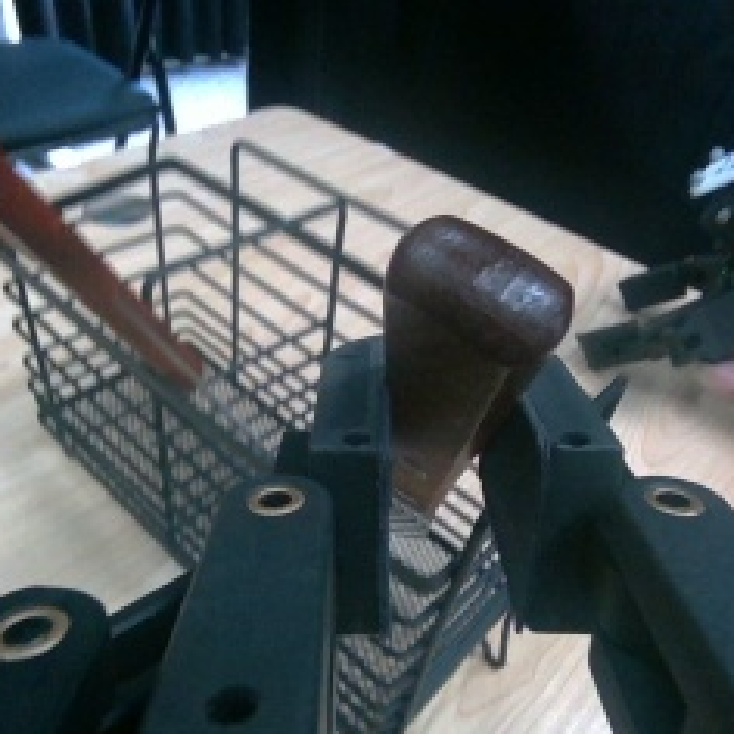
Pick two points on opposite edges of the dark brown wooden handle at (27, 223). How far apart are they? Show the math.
Real size ≈ 1.0 cm
Edge pixels: (9, 241), (48, 204)
Size in the image = √((48 − 9)² + (241 − 204)²) = 54 px
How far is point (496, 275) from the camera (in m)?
0.07
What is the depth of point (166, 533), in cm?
27.7
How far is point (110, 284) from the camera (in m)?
0.15
